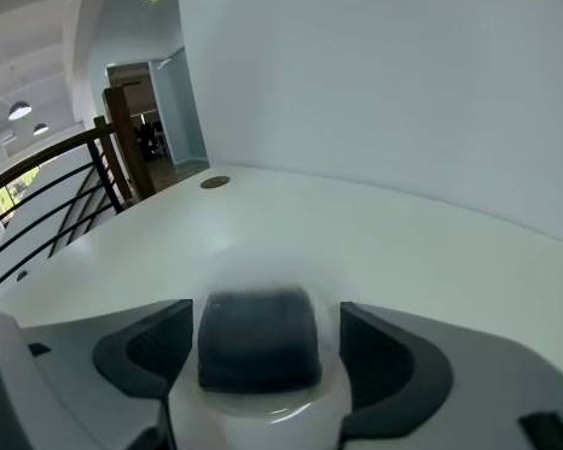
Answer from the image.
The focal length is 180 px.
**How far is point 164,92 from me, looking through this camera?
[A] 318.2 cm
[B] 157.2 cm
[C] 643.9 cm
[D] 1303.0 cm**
A

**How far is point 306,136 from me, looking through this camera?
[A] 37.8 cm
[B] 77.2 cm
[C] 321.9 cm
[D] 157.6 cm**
A

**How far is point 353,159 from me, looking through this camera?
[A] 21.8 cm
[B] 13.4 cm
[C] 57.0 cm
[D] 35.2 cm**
D

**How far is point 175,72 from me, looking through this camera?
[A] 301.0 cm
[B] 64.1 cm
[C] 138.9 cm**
A

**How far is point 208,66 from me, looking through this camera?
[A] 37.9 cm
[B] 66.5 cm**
A

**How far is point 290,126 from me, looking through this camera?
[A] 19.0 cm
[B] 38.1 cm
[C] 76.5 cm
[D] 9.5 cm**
B

